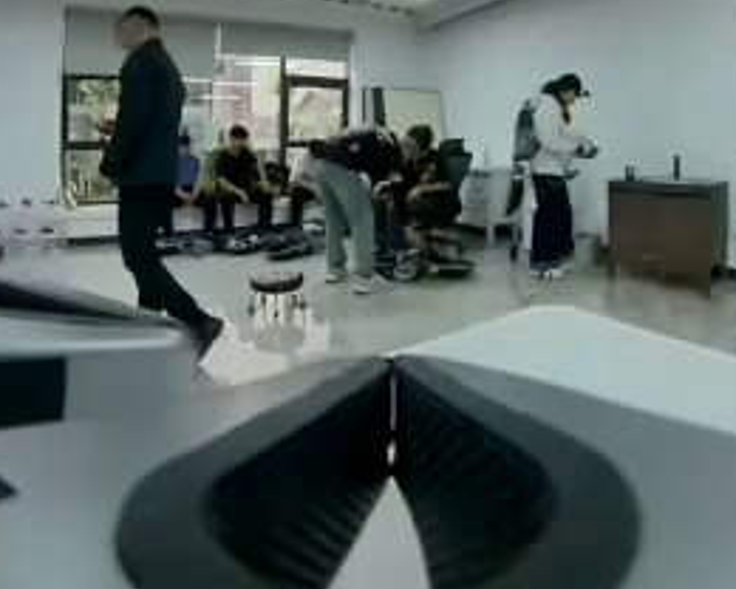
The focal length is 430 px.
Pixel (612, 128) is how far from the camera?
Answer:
It's 3207 mm away.
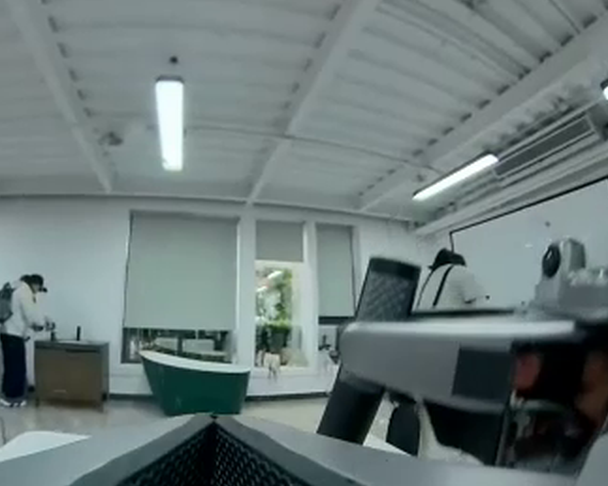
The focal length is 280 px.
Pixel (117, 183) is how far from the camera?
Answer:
It's 3156 mm away.
